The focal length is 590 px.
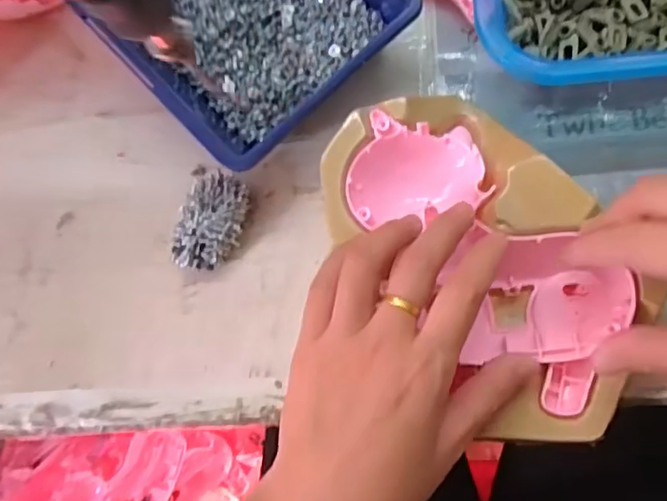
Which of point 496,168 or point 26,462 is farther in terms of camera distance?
point 26,462

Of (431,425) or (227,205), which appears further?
(227,205)

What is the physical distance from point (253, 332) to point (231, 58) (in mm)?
168

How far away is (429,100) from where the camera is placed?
0.31 m

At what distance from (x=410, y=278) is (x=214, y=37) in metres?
0.21

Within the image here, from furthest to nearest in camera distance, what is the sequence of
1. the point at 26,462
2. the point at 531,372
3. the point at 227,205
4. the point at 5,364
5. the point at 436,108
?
the point at 26,462 → the point at 5,364 → the point at 227,205 → the point at 436,108 → the point at 531,372

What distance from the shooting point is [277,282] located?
0.36 meters

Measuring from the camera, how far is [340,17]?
36.1 centimetres

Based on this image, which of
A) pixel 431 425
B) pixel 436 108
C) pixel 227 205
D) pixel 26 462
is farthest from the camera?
pixel 26 462

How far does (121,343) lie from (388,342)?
0.19m

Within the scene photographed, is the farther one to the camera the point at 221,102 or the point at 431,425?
the point at 221,102

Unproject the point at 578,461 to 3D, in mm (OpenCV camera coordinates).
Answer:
(217, 185, 500)

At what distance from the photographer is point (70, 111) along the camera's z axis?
1.330 ft

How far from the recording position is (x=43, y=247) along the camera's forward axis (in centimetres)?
39.6

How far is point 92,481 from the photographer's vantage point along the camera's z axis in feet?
2.48

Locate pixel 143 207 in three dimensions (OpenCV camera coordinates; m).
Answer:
(-0.114, -0.027, 0.389)

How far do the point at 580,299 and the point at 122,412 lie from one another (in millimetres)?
266

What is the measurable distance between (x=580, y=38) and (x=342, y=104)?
14.7 centimetres

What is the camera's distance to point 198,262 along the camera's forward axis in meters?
0.36

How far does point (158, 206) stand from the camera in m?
0.39

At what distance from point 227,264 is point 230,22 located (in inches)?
5.87

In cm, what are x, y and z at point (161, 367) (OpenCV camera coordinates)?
(-9.6, 6.7, 36.9)

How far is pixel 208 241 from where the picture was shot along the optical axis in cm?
35.6
